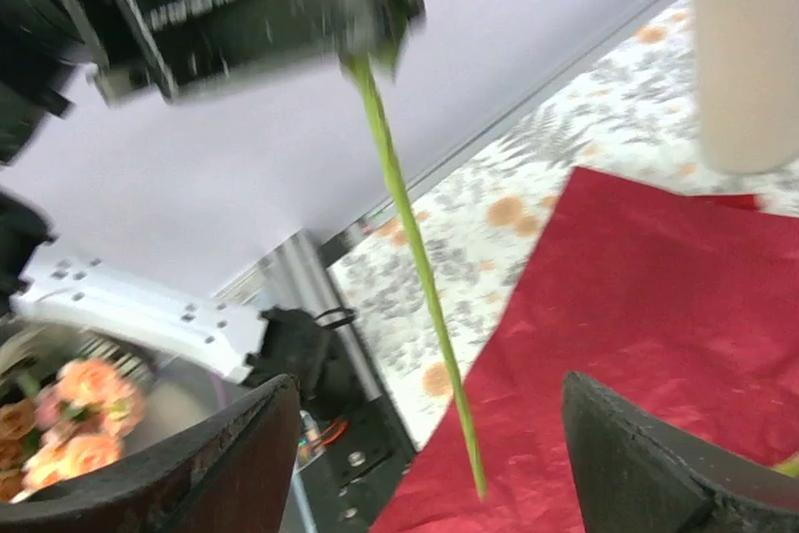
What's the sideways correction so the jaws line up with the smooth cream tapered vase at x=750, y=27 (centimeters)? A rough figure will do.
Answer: 24 centimeters right
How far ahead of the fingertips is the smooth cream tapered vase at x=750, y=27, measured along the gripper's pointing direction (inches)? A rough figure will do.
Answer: About 15 inches
